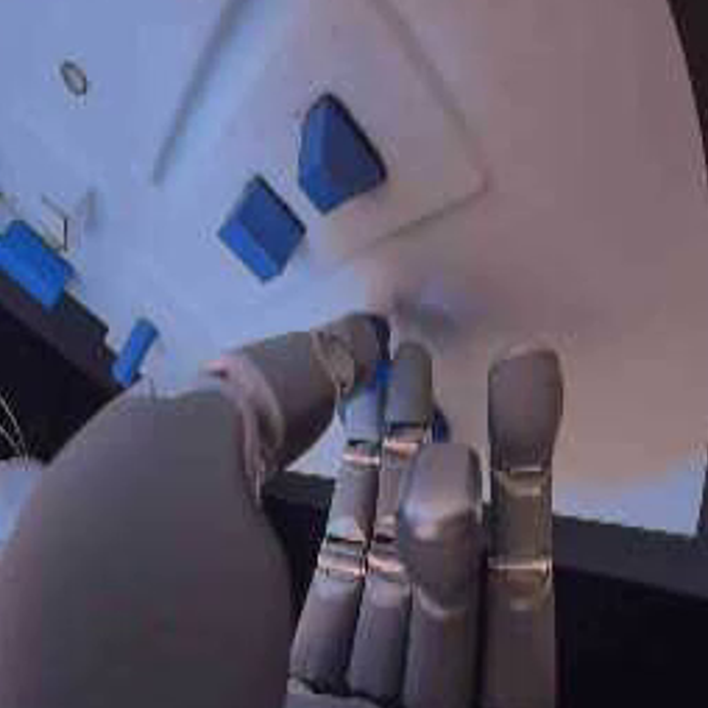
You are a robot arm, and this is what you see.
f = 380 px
Tell me how far into the scene the spot at (45,82) sits, measured from the camera.
A: 0.022 m
B: 0.106 m
C: 0.048 m
-> B: 0.106 m
Who's farther from the camera here, the spot at (531,190) or the spot at (260,271)?
A: the spot at (260,271)
B: the spot at (531,190)
-> A: the spot at (260,271)
Which one is more in the foreground, the spot at (143,302) or the spot at (263,319)?
A: the spot at (263,319)
B: the spot at (143,302)
-> A: the spot at (263,319)
